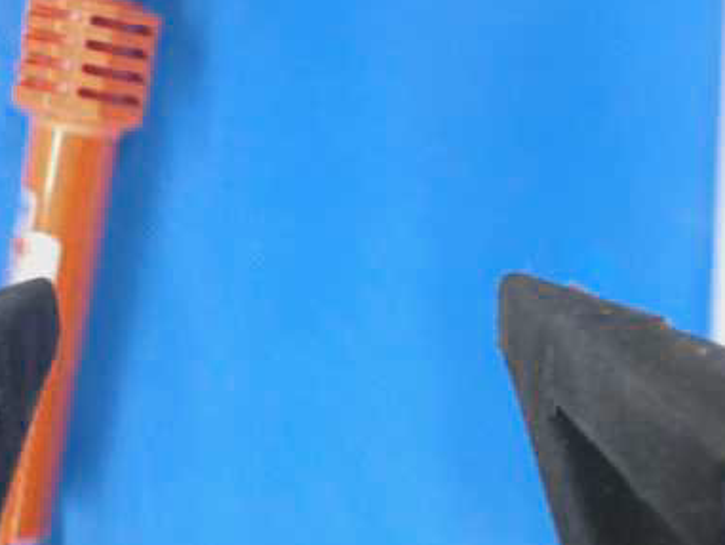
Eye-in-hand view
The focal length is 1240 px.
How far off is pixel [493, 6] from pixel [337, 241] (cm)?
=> Straight line: 5.6 centimetres.
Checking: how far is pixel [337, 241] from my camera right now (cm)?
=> Approximately 25.2 centimetres.
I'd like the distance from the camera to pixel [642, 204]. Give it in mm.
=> Pixel [642, 204] sits about 256 millimetres away.
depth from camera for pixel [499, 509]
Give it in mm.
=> Roughly 261 millimetres.
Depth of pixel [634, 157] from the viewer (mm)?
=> I'd estimate 255 millimetres.
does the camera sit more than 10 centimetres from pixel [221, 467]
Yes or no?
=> yes
